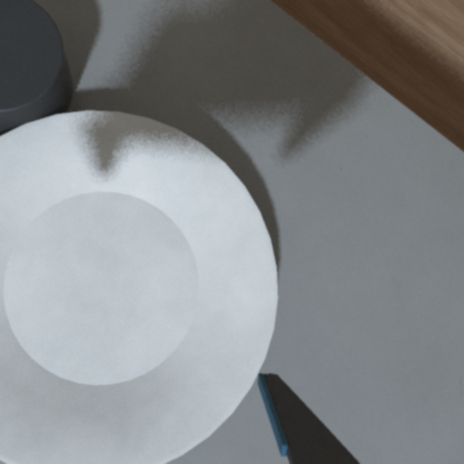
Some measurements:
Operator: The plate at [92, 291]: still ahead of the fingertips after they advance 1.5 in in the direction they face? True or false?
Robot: True.
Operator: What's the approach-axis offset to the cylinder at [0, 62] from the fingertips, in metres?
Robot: 0.105 m from the fingertips.
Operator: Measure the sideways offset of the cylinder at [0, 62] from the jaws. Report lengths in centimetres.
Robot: Approximately 6.4 cm left.
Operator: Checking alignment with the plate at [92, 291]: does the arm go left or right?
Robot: I'm going with left.
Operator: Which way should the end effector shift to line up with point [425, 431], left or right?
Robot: The answer is right.
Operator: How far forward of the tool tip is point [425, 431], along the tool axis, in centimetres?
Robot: 7.2 cm more.
